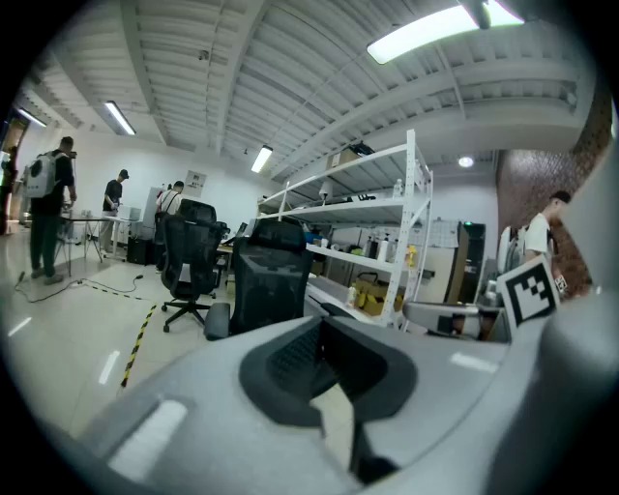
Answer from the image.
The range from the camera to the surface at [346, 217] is 1.6 m.
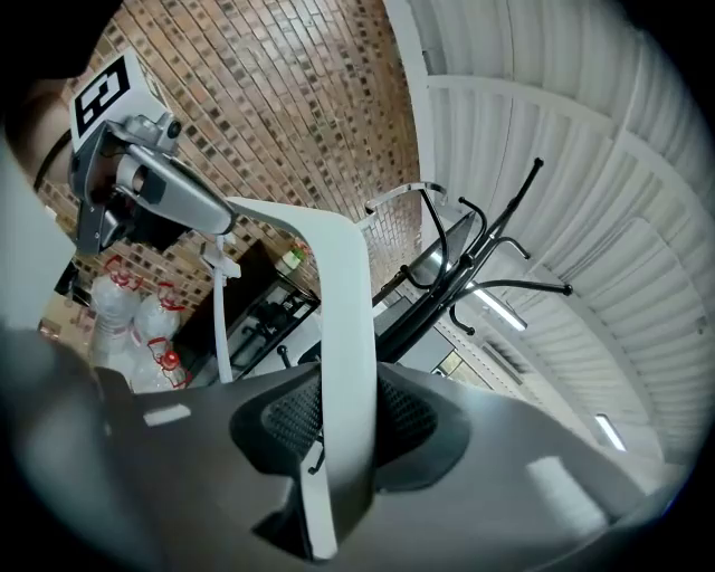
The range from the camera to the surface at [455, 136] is 1.1 m.
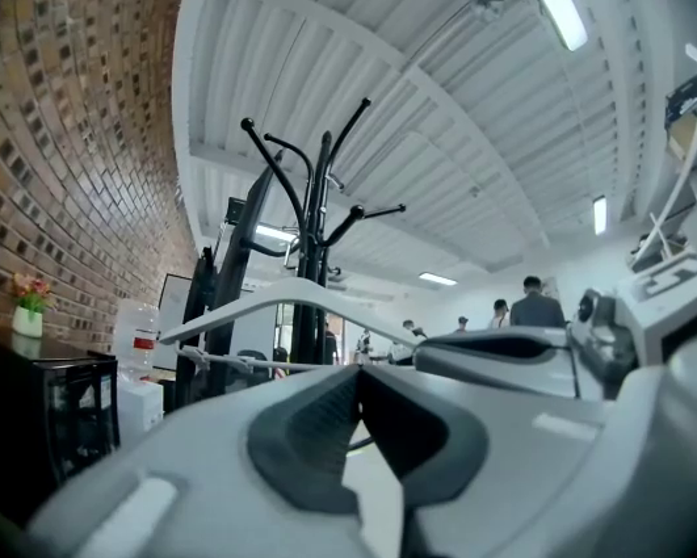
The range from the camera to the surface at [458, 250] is 3.3 m.
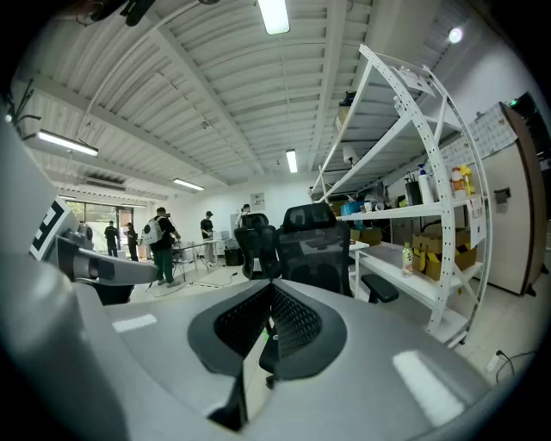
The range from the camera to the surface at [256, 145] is 2.7 m.
